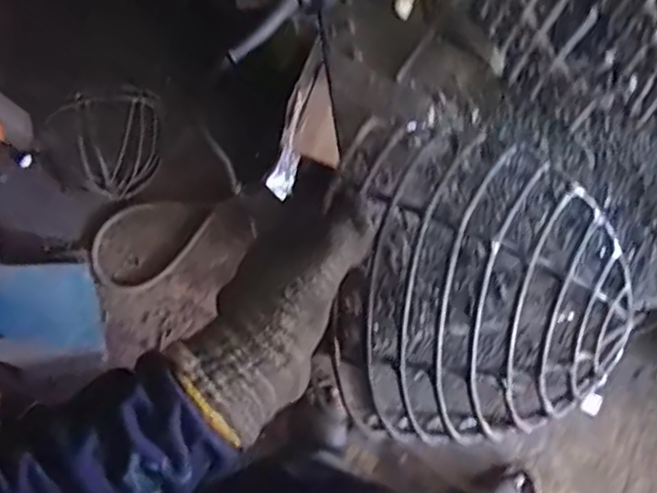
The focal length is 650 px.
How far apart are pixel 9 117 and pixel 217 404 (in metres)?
1.082

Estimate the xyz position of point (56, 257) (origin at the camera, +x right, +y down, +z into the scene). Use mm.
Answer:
(-550, 21, 1332)

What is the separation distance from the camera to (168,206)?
137.8 cm

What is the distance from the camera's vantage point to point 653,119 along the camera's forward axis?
0.440 m

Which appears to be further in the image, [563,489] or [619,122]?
[563,489]

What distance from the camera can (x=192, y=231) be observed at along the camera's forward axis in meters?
1.371

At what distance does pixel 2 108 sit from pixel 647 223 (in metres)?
1.151

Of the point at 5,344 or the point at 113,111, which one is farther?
the point at 113,111

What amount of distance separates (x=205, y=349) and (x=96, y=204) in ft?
3.564

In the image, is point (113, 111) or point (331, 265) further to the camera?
point (113, 111)

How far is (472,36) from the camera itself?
0.454 meters

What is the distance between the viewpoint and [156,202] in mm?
1375

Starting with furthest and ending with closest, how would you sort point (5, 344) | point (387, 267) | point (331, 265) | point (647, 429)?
point (647, 429) > point (5, 344) > point (387, 267) > point (331, 265)

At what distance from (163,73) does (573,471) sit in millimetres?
1128

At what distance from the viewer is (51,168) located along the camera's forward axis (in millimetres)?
1322

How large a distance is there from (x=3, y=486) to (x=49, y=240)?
3.569 ft

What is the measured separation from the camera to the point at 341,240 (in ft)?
1.205

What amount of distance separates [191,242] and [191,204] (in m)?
0.079

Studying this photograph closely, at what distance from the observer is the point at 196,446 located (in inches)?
13.83

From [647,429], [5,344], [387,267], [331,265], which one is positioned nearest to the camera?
[331,265]

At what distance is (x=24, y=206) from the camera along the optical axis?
1.311 meters

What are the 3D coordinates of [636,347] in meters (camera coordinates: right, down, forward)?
(0.605, 0.199, 1.279)

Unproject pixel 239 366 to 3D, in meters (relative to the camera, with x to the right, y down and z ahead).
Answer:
(-0.047, 0.064, 0.350)
